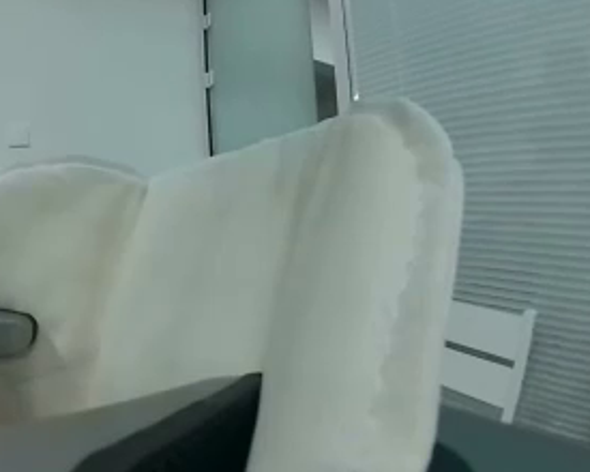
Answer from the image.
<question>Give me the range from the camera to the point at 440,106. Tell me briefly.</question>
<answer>The point at 440,106 sits about 76.9 cm away.</answer>
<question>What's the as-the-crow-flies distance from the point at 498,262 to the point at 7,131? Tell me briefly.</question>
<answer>It's about 189.4 cm.</answer>
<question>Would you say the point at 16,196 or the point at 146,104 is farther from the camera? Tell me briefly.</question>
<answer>The point at 146,104 is deeper.</answer>
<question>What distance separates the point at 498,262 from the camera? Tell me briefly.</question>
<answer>72.1 cm.</answer>
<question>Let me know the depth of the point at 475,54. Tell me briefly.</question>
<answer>It's roughly 67.2 cm from the lens.</answer>
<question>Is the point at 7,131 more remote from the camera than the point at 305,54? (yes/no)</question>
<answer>yes</answer>
